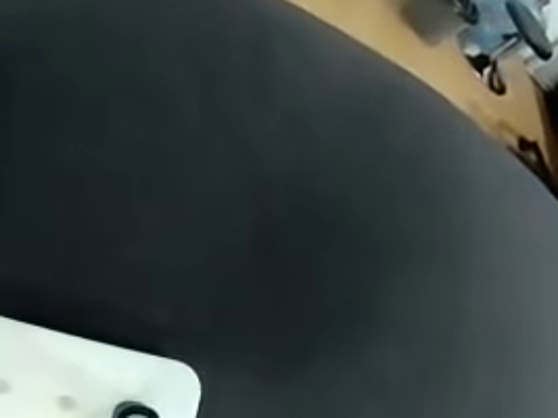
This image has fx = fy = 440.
Who's farther from the camera here, point <414, 147> or point <362, 375>? Answer: point <414, 147>
Point <416, 164> — depth? Answer: about 22.0 centimeters
For this image, is the camera closer to point <210, 262> or not, when compared with point <460, 235>? Reply YES or NO. Answer: YES
Looking at this photo, what's the depth of point <310, 379>? Answer: about 15.4 centimeters
What is the distance between the camera and point <331, 295>? Answer: about 16.9 centimeters
Determine the distance from point <416, 164> to point <362, 375>. Answer: about 10.9 centimeters
